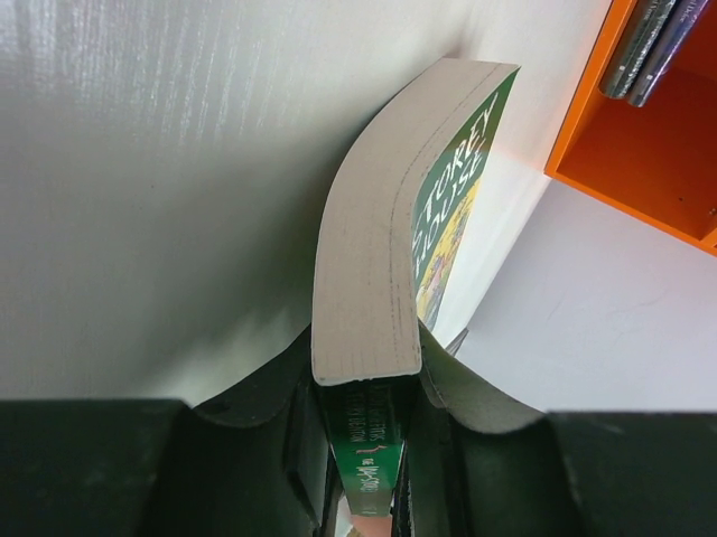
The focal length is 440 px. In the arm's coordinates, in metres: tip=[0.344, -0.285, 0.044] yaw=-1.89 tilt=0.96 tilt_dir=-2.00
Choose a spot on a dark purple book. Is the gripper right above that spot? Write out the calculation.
Dark purple book: at (663, 47)
Where the gripper would land: (304, 286)
Error right in the picture ≈ 0.374 m
Error up in the picture ≈ -0.059 m (measured in the arm's xy plane; from this camera angle, the point appears above the landing spot)
Picture right, in the arm's axes = (cos(yaw), sin(yaw)) = (cos(-1.89), sin(-1.89)) = (-0.314, -0.949)
Picture up, in the arm's axes = (-sin(yaw), cos(yaw)) = (0.949, -0.314)
Move = error right × picture right + error up × picture up = 0.374 × (-0.314, -0.949) + (-0.059) × (0.949, -0.314) = (-0.173, -0.336) m
New position = tip + move = (0.344, -0.285) + (-0.173, -0.336) = (0.171, -0.621) m
Length of the move = √((-0.173)² + (-0.336)²) = 0.378 m
Lined up (within 0.02 m)? 0.378 ≥ 0.02, so no
